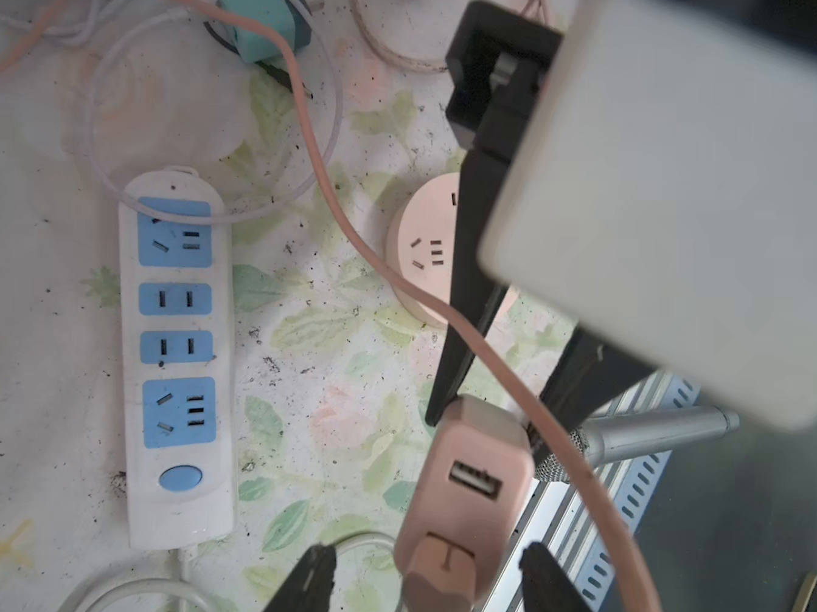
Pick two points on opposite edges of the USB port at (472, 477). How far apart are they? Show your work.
Real span ≈ 1.3 cm
Edge pixels: (452, 468), (499, 491)
Apparent span = sqrt((499 - 452)^2 + (491 - 468)^2) = 52 px
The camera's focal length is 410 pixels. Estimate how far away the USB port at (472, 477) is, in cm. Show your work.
Depth = focal length * real span / apparent span = 410 * 1.3 / 52 = 10.2 cm
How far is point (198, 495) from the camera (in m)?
0.23
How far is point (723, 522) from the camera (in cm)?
43.0
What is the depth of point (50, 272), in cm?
22.5
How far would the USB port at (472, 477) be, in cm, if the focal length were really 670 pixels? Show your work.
Depth = focal length * real span / apparent span = 670 * 1.3 / 52 = 16.8 cm
